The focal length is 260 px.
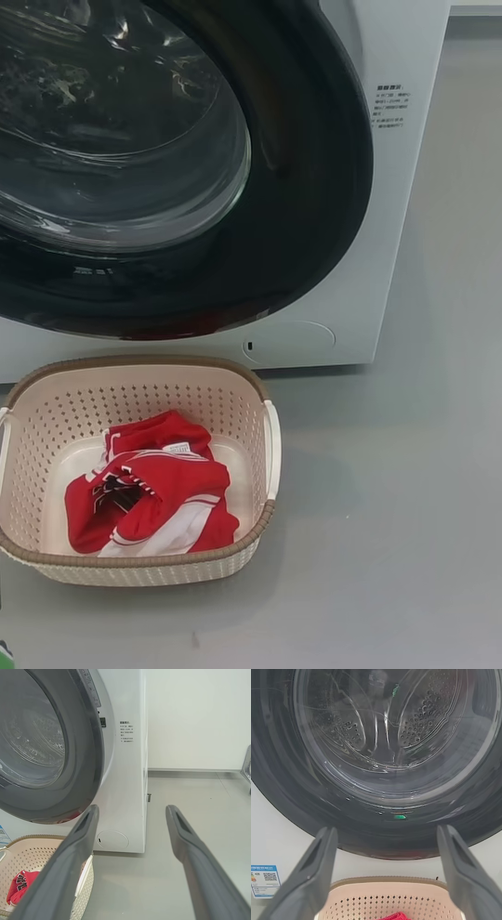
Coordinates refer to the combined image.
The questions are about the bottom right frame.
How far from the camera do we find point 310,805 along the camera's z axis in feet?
1.430

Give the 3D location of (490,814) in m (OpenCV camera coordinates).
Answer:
(0.176, 0.031, 0.389)

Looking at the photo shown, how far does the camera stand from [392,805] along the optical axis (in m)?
0.446

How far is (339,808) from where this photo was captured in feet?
1.453

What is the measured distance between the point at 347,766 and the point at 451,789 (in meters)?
0.184

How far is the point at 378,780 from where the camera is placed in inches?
18.13

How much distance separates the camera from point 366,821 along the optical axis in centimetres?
44.7

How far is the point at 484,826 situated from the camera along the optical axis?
0.395 meters

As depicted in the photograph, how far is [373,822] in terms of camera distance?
0.447 meters

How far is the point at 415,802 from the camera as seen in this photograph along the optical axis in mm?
438

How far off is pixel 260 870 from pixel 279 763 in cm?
25.8

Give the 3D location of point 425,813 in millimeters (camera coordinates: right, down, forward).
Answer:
(82, 31, 432)

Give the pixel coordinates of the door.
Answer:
[256,735]
